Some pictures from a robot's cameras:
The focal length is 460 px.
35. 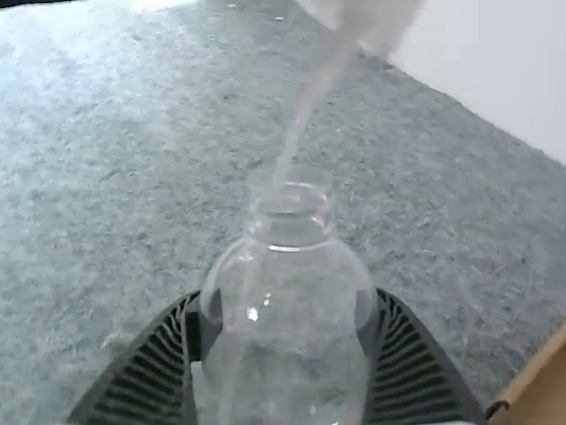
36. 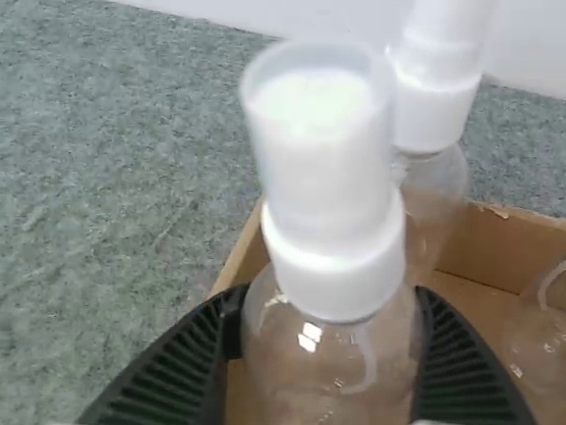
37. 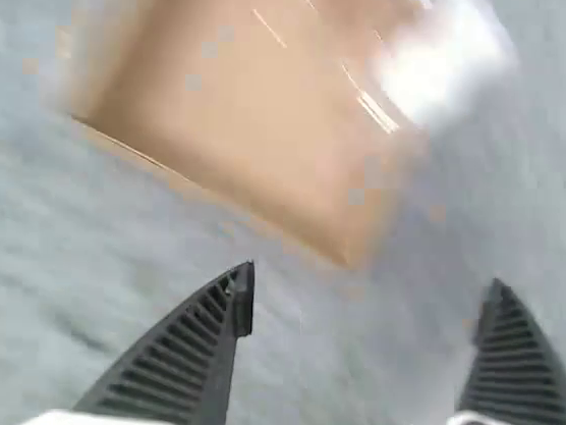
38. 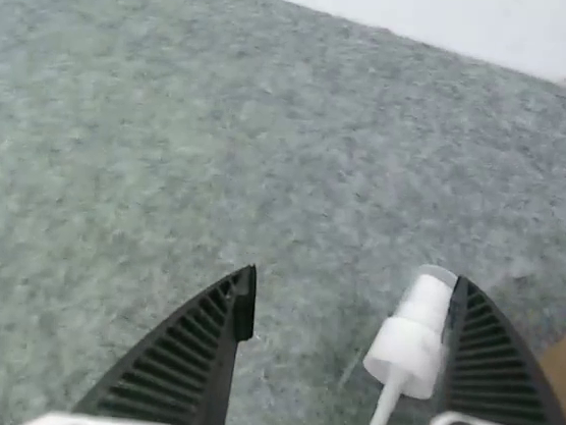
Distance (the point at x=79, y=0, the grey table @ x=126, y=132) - 5 in
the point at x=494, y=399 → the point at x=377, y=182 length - 6 in
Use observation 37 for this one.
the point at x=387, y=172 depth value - 11 in
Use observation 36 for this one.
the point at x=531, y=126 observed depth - 11 in
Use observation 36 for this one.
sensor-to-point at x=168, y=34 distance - 12 in
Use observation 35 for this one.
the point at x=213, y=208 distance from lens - 13 in
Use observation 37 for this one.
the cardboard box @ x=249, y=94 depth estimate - 11 in
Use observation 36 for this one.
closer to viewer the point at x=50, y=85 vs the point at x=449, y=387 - the point at x=449, y=387
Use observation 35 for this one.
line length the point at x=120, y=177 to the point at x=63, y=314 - 5 in
